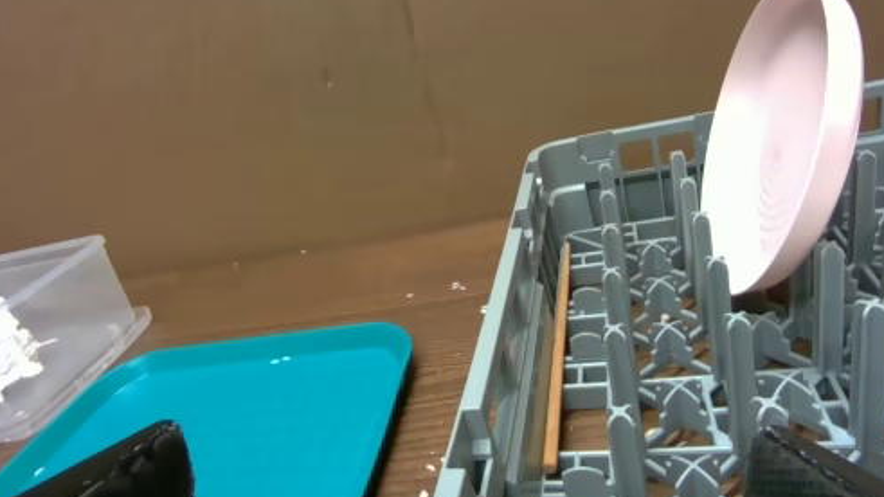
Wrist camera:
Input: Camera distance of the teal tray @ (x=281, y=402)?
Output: around 17.2 inches
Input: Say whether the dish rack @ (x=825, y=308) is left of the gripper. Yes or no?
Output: no
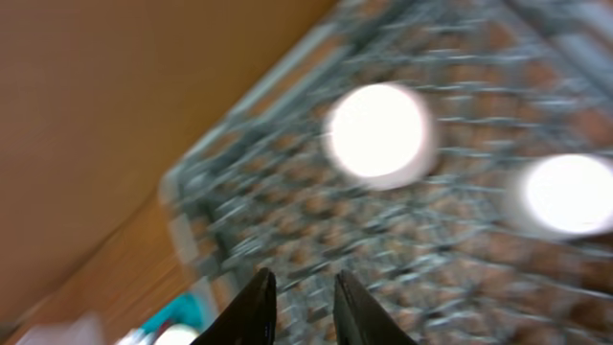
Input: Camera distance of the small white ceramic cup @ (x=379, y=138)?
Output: around 12.3 inches
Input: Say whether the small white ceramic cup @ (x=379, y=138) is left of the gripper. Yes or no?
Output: no
